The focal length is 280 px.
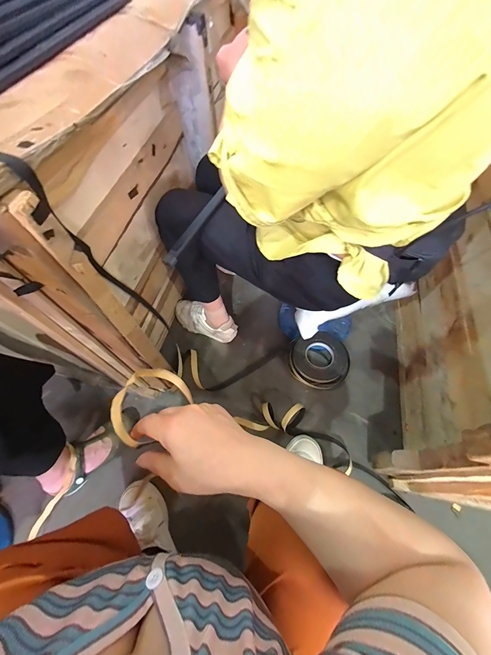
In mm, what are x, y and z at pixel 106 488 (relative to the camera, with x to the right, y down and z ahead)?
(-345, 401, 692)

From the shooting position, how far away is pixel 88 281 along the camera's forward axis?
38.3 cm

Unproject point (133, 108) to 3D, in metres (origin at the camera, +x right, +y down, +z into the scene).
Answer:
(-0.226, -0.439, 0.557)

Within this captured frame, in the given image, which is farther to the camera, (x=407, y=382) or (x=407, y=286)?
(x=407, y=382)

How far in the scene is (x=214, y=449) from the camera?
0.23m

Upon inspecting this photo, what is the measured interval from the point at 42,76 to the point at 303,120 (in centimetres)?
39.3

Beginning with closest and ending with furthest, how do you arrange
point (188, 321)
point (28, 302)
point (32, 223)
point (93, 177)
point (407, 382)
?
point (32, 223)
point (28, 302)
point (93, 177)
point (407, 382)
point (188, 321)

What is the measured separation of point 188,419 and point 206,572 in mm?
133

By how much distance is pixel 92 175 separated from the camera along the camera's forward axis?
1.609 ft

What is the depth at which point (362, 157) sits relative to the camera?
0.804 ft

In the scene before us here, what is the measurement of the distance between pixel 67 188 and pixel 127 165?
0.20m

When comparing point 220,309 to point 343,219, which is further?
point 220,309

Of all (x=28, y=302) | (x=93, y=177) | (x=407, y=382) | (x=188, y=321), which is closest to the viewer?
(x=28, y=302)

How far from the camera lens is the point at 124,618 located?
0.715 ft

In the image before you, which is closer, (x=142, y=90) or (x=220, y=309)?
(x=142, y=90)

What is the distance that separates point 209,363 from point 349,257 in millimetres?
555

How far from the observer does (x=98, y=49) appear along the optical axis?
0.44 metres

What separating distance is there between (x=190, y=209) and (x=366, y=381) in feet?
2.05

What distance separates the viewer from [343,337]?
0.87 meters

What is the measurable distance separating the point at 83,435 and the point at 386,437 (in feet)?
2.65

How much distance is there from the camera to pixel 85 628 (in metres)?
0.20

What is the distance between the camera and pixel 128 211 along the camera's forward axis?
1.927 ft

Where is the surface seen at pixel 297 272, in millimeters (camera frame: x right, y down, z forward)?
(88, -92, 468)
